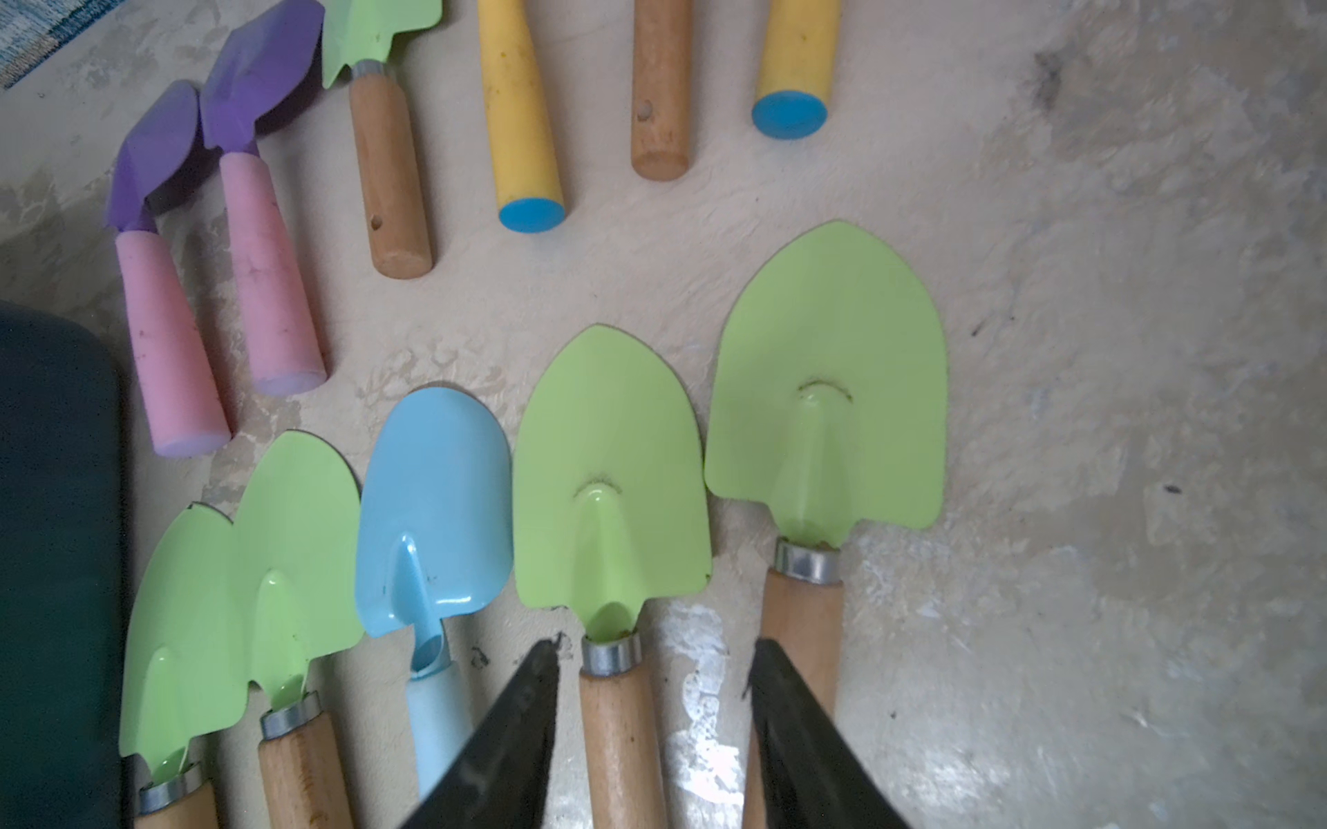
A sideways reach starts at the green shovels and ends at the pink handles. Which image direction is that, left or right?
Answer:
left
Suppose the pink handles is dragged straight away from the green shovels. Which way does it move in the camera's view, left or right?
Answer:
left
